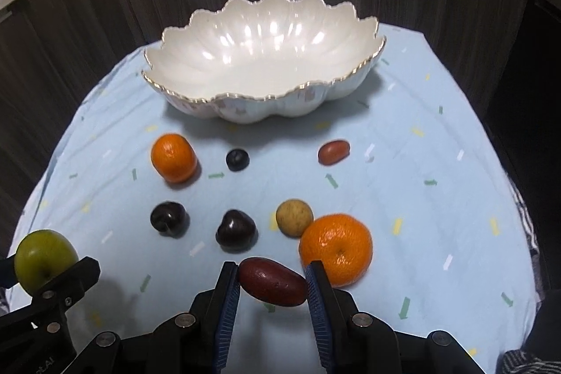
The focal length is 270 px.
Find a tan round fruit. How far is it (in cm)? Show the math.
Pixel: (293, 218)
Edges: (281, 231), (304, 201)
Apparent span = √((304 - 281)² + (231 - 201)²) = 38 px
Actual span ≈ 2.7 cm
Depth = focal length · actual span / apparent span = 270 · 2.7 / 38 = 19.2 cm
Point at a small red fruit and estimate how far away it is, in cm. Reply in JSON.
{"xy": [334, 152], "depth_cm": 22.8}
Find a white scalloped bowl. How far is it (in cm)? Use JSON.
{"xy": [197, 45], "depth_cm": 33.7}
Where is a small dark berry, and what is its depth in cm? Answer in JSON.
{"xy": [238, 160], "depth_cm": 23.7}
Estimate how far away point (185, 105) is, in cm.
22.6
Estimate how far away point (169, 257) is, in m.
0.201
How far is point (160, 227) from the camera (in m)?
0.202
